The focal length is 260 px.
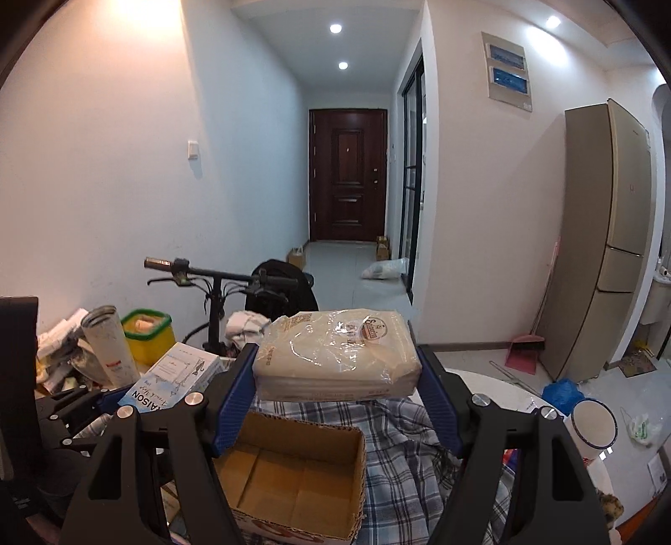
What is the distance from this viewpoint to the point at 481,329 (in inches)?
59.48

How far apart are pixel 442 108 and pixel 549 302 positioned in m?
1.38

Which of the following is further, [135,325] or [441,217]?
[441,217]

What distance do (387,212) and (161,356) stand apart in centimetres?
372.5

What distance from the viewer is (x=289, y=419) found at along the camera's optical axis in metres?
0.26

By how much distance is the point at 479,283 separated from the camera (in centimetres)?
139.7

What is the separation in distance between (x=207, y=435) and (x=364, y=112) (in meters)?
4.24

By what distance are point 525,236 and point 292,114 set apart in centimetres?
277.4

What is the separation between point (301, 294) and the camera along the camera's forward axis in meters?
1.17

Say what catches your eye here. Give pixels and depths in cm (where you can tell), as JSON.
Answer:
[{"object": "tumbler", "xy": [111, 344]}, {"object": "enamel mug", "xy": [591, 428]}, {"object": "cardboard box", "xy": [298, 474], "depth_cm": 26.4}, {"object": "flat plastic-wrapped beige pack", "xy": [338, 356], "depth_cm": 10.7}, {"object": "yellow tub", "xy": [149, 338], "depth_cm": 40.9}, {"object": "RAISON carton", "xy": [176, 375]}]

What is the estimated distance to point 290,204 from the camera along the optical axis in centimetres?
297.2

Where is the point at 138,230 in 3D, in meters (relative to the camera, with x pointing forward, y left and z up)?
(0.797, 0.783, 0.199)

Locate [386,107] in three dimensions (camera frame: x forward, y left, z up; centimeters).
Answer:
(326.2, -80.0, 264.7)

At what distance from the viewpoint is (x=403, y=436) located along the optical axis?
0.31 metres

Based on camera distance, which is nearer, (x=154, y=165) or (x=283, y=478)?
(x=283, y=478)

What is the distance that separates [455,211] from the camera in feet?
4.16

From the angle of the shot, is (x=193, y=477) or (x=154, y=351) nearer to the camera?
(x=193, y=477)

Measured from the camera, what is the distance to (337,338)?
116 mm
